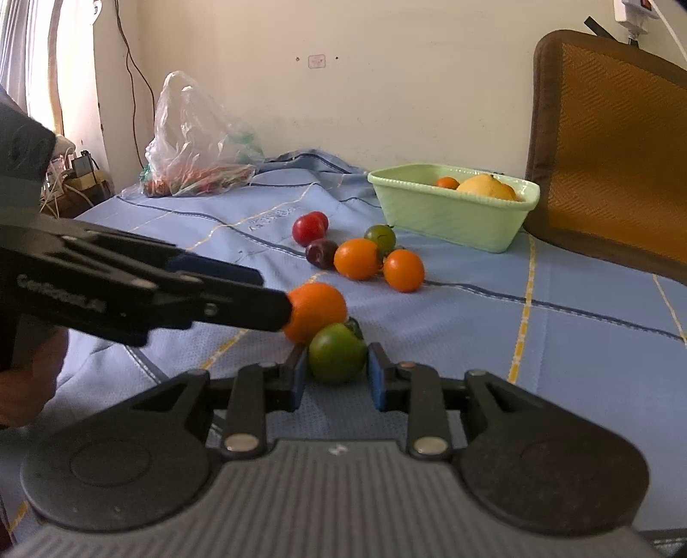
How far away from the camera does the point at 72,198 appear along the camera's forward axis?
0.59 meters

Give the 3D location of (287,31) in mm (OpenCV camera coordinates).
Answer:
(-87, -427, 432)

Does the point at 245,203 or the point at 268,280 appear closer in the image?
the point at 268,280

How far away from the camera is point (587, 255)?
257 mm

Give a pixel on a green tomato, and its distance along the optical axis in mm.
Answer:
[337,352], 135 mm

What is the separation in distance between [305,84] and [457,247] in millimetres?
397

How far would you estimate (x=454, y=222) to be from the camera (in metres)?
0.27

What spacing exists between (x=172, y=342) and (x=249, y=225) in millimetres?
193

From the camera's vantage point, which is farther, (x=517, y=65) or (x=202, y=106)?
(x=202, y=106)

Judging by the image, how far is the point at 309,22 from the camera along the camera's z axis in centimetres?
40.7

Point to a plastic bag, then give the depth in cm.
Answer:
[202,142], 48.7 cm

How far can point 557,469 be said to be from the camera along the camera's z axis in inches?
1.58

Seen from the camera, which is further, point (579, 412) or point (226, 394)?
point (579, 412)

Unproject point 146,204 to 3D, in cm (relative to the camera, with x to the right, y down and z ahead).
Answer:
(-33.1, -12.5, 47.5)

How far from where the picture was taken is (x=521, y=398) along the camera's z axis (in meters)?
0.07

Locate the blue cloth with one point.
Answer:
[558, 365]

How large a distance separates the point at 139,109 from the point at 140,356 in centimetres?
80.9

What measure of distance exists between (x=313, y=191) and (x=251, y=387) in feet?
1.25

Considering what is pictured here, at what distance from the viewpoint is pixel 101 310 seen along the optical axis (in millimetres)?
73

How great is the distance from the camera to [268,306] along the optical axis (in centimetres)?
12.5
